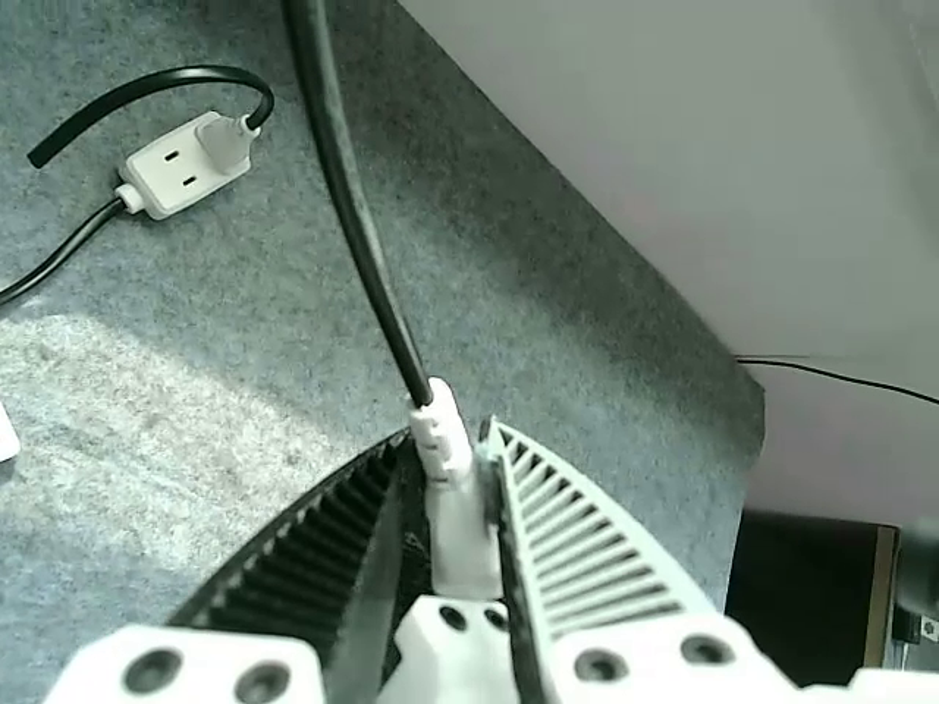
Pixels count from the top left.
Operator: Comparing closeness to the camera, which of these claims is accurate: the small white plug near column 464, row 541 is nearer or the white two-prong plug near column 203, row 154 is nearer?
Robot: The small white plug is nearer
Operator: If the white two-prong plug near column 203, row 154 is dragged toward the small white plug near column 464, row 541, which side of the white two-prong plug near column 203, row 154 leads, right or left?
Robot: Right
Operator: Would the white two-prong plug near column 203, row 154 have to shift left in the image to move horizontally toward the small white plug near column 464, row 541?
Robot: No
